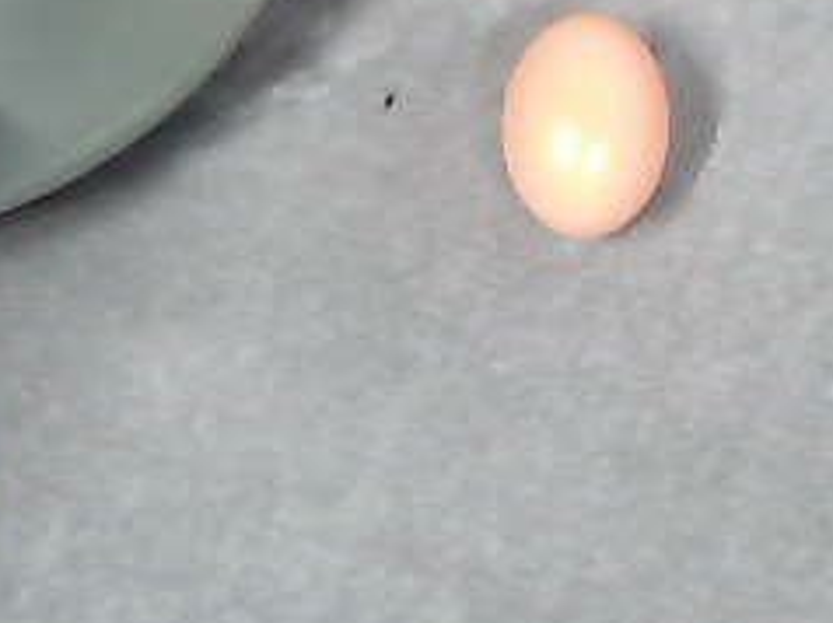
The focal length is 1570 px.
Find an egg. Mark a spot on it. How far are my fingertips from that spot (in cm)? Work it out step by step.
Where the fingertips would meet: at (551, 415), depth ≈ 13.4 cm
Egg: at (582, 106), depth ≈ 38.7 cm
Ahead = object depth - fingertip depth = 38.7 - 13.4 = 25.3 cm
Right of the fingertips ≈ 0.7 cm
Down from the fingertips ≈ -2.7 cm
Total distance = √(ahead² + right² + down²) = √(25.3² + 0.7² + (-2.7)²) = 25.5 cm
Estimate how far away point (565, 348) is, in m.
0.40
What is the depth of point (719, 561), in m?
0.37
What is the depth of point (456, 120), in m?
0.43
